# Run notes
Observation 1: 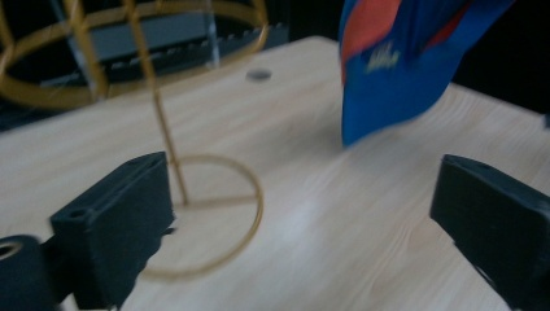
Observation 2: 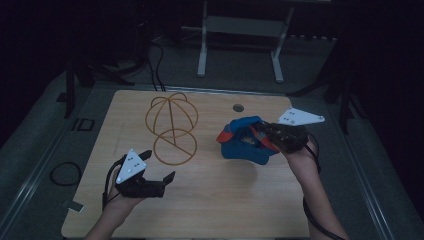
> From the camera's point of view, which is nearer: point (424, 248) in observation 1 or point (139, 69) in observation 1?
I'd say point (424, 248) in observation 1.
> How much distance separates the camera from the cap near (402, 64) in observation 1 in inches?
That's 11.5 inches.
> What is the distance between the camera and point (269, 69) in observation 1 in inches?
22.4 inches from the camera.
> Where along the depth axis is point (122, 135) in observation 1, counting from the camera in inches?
Maybe 15.9 inches.
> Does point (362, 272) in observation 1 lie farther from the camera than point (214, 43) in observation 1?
no
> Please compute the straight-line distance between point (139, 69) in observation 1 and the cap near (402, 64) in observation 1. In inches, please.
I'd say 80.3 inches.
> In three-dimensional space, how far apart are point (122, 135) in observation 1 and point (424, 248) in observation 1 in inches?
About 15.9 inches, straight-line.
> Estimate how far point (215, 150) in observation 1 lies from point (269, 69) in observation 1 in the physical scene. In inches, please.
Close to 10.4 inches.
